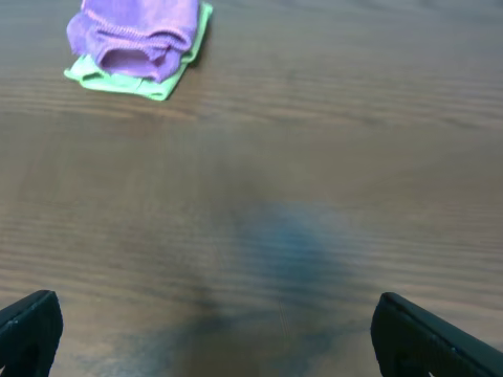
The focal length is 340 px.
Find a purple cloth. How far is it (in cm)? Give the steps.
Location: (135, 32)
Edge pixels: (69, 41), (192, 41)
Size in pixels = 192 - 69 = 123 px
Real size ~ 13.1 cm
Distance from the camera = focal length * real size / size in pixels = 340 * 13.1 / 123 = 36.2 cm
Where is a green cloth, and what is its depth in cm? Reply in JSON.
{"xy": [96, 80], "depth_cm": 36.1}
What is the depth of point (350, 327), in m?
0.221
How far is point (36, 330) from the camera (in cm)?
8.3
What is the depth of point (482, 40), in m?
0.413
